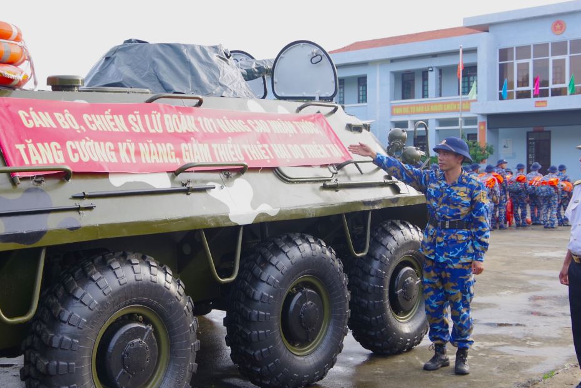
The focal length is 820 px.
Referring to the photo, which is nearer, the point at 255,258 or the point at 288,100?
the point at 255,258

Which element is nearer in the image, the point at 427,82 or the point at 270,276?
the point at 270,276

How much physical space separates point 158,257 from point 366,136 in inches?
87.7

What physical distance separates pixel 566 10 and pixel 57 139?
1099 inches

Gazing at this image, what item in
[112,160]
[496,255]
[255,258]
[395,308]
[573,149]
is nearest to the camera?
[112,160]

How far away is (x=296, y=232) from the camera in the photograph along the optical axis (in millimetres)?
5443

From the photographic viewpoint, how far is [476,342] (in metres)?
6.76

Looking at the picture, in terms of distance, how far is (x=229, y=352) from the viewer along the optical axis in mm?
6276

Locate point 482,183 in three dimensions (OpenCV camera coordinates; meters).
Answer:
(1.31, -0.07, 5.72)

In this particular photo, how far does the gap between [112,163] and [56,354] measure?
1.02m

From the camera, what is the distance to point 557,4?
95.7 feet

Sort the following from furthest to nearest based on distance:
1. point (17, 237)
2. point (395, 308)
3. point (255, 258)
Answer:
point (395, 308) > point (255, 258) > point (17, 237)

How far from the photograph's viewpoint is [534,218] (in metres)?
19.1

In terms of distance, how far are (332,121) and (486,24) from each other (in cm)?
2645

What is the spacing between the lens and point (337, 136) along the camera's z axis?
595 cm

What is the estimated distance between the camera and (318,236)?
592 centimetres

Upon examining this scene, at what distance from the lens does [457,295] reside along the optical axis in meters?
5.65

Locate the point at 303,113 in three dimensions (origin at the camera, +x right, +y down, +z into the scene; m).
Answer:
(0.09, -0.57, 5.83)

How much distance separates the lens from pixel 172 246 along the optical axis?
15.7 ft

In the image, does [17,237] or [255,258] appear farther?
[255,258]

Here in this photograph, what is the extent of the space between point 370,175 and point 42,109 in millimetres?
2586

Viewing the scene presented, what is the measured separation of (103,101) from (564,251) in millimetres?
10629

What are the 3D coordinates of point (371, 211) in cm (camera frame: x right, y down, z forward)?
(59, 13, 603)
